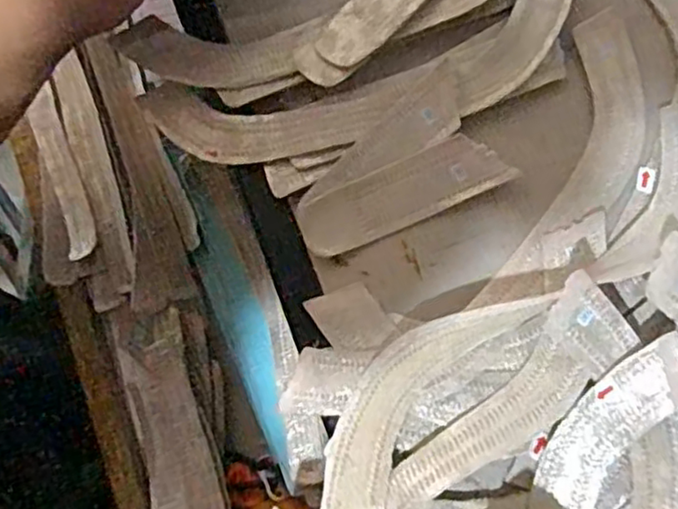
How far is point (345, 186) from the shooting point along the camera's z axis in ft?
0.96

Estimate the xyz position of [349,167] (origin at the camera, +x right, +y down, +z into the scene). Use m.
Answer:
(0.005, -0.039, 0.296)

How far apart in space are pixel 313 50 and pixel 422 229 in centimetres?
9.7

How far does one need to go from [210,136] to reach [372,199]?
0.276ft

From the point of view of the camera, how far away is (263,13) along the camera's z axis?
1.066 feet

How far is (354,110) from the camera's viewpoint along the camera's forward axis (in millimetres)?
299

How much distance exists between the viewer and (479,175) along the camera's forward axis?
28.9cm

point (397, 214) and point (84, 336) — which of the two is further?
point (84, 336)

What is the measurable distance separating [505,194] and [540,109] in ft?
0.15

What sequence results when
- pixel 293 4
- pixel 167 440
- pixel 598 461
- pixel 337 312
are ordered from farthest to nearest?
1. pixel 167 440
2. pixel 293 4
3. pixel 337 312
4. pixel 598 461

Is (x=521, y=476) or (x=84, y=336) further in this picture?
(x=84, y=336)

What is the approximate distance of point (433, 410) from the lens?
0.891 feet

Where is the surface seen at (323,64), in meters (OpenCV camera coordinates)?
(-0.007, -0.087, 0.299)

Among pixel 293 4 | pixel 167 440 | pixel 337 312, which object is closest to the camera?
pixel 337 312

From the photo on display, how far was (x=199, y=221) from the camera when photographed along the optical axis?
416mm

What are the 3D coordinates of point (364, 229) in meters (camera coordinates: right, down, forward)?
(0.011, -0.011, 0.294)

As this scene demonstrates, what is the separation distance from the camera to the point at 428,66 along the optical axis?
300 millimetres

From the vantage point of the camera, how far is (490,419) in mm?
265

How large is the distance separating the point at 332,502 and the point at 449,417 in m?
0.06

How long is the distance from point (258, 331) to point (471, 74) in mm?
189

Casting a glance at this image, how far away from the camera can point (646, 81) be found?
0.29 m

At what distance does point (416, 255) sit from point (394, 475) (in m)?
0.09

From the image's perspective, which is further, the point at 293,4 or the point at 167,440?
the point at 167,440
